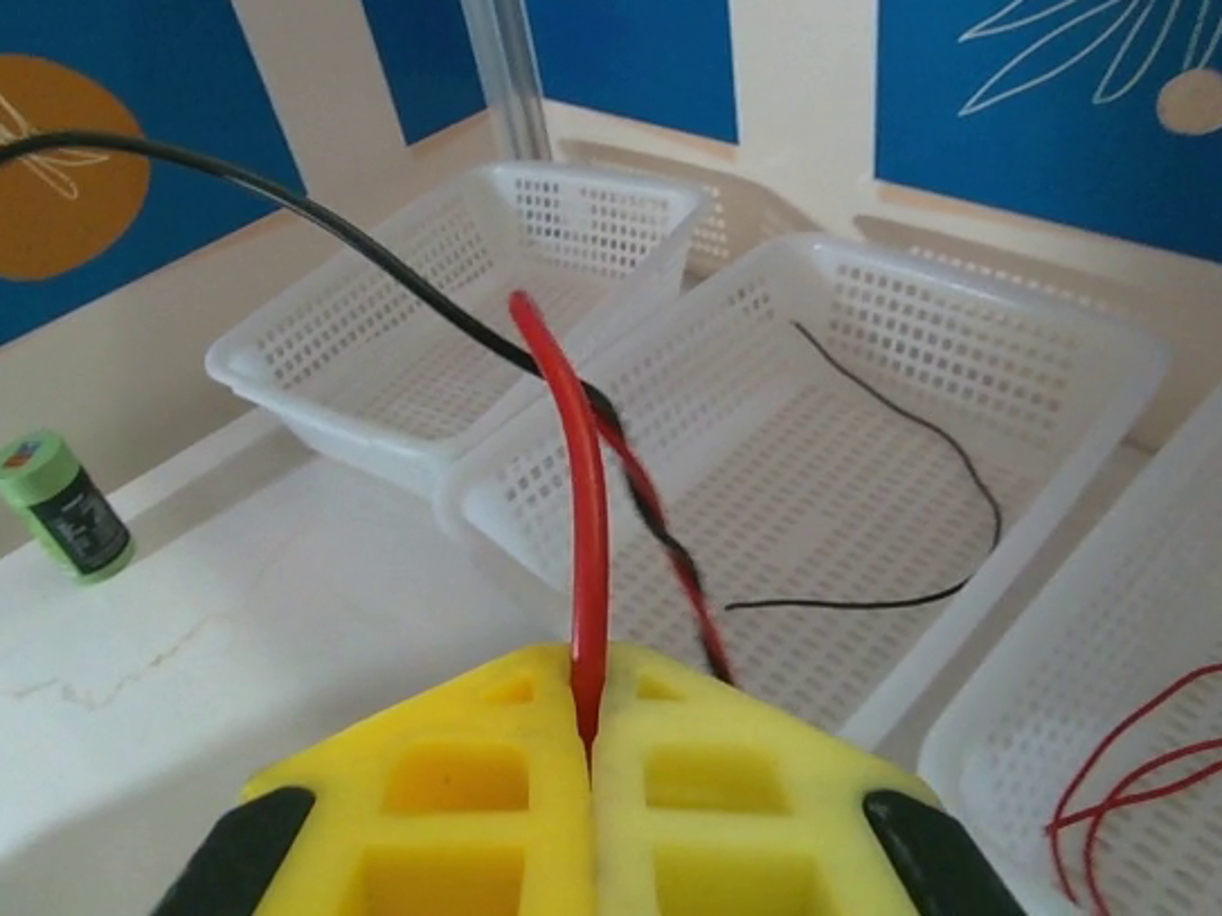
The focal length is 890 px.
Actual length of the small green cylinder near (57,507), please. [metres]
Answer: 0.115 meters
